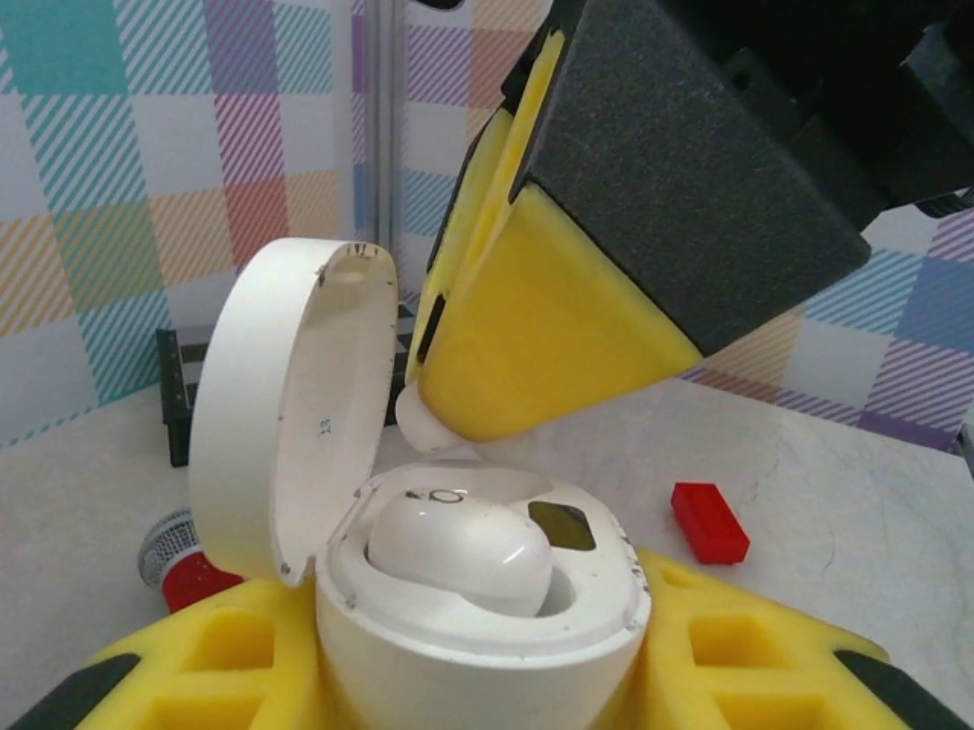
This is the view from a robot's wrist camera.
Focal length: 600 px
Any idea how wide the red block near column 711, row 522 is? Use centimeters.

3.9 centimeters.

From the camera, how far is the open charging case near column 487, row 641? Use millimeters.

53 millimeters.

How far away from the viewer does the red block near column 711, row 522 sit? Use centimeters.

41.7 centimeters.

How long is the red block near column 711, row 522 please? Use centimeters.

6.9 centimeters.

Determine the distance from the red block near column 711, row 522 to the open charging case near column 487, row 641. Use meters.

0.408 meters.

